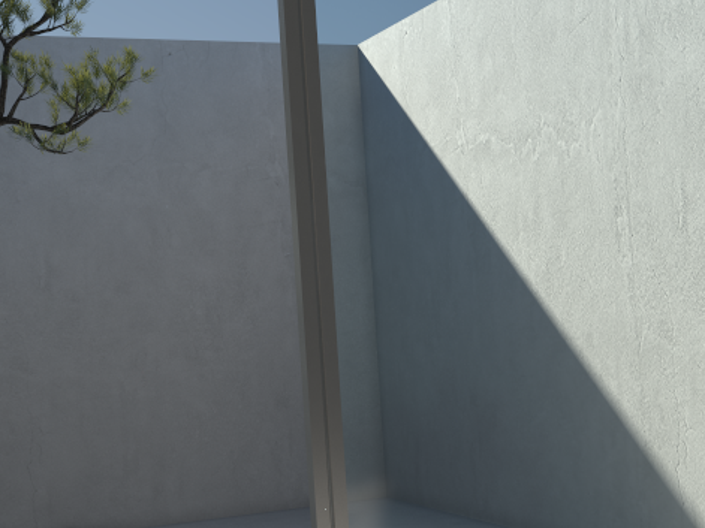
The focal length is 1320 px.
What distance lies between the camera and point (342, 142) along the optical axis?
168cm

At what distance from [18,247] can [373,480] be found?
5923mm

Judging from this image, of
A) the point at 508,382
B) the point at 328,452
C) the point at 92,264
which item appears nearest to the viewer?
the point at 328,452

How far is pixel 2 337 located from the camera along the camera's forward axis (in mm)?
7225

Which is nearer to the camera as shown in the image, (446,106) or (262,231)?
(446,106)

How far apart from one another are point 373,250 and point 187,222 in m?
6.04

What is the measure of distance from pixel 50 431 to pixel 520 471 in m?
5.88

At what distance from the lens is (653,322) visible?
184 centimetres

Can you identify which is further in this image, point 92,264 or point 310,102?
point 92,264

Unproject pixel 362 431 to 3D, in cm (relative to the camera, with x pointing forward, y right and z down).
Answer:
(167, 1, 21)

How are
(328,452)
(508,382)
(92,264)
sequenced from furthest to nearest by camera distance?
1. (92,264)
2. (508,382)
3. (328,452)

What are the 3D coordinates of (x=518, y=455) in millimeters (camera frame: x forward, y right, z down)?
(1751, 222, 256)

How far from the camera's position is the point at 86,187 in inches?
293

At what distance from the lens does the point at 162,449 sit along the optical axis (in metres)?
7.51

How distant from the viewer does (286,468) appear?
25.5ft

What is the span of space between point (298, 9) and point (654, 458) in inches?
30.9

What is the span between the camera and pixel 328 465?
64.6 inches

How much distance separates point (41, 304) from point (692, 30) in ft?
19.3

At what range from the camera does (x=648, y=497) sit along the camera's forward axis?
1.82 metres

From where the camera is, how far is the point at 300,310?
5.40 feet

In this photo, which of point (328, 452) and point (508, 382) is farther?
point (508, 382)

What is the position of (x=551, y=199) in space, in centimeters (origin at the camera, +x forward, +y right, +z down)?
(179, 27, -9)

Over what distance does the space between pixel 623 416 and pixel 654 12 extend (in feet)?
1.88
